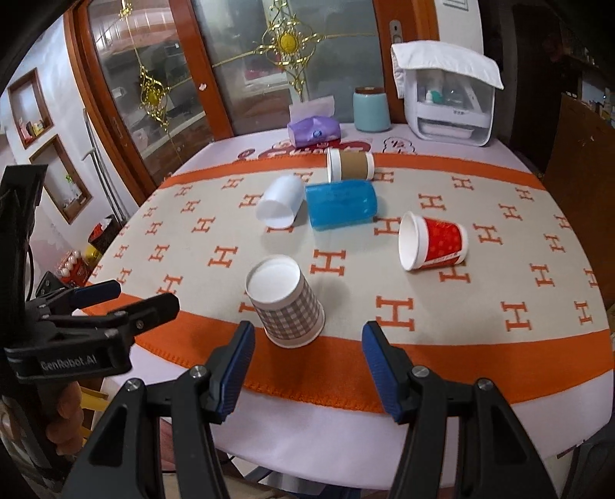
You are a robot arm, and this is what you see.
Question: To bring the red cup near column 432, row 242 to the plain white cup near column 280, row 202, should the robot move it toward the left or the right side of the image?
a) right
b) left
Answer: b) left

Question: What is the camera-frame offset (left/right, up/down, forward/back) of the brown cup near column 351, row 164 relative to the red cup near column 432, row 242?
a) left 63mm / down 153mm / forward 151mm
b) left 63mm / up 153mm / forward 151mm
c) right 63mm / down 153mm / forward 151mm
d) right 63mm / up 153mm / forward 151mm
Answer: b) left 63mm / up 153mm / forward 151mm

